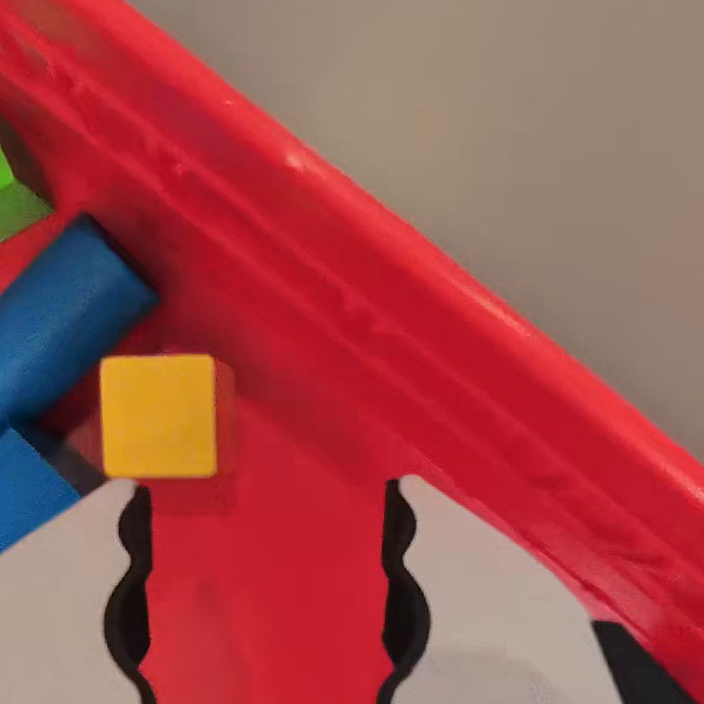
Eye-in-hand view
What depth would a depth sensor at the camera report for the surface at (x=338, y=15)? 9.1 in from the camera.
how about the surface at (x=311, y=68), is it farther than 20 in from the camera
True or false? False.
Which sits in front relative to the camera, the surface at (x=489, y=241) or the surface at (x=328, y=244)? The surface at (x=328, y=244).
